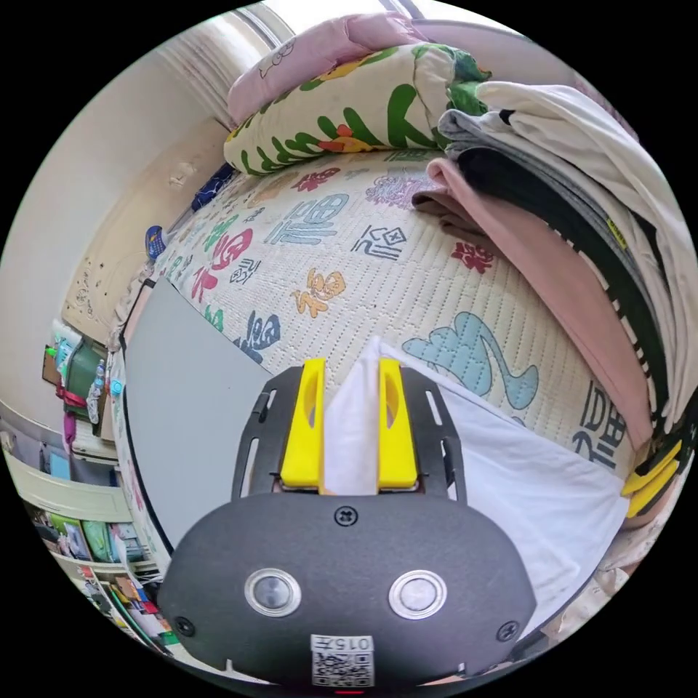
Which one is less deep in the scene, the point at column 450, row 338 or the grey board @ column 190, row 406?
point at column 450, row 338

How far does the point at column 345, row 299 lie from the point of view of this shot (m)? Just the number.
0.436

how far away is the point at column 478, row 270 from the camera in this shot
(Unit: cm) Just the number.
36.0

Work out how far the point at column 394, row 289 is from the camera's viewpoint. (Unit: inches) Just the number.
16.1

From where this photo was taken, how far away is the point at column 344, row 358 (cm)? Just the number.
37.7

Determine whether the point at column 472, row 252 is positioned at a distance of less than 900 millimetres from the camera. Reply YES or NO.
YES

